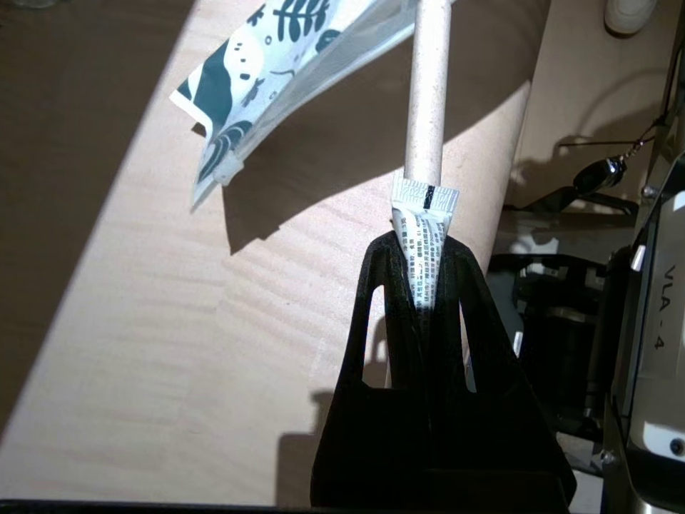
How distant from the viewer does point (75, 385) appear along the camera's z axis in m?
0.24

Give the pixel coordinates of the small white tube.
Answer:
(422, 258)

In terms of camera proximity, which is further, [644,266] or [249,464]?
[644,266]

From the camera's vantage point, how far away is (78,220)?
26.0 centimetres

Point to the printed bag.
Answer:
(269, 71)

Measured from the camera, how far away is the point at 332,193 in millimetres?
255

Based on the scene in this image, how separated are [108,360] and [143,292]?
0.04 m

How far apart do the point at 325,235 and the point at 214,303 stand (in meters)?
0.07

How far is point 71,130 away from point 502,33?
25.7 centimetres

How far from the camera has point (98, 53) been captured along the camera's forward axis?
11.21 inches

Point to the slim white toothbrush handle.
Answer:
(429,93)

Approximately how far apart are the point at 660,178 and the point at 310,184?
30.1 centimetres

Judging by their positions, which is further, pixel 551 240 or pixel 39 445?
pixel 551 240

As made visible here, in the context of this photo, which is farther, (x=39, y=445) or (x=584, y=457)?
(x=584, y=457)

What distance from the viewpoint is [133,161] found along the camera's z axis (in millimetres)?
266

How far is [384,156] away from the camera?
0.846 feet

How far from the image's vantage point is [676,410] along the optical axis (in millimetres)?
271

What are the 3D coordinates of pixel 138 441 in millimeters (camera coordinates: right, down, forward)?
(-99, 90, 230)

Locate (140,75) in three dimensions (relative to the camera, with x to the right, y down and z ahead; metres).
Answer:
(-0.117, -0.105, 0.279)

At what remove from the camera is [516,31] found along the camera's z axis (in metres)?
0.28
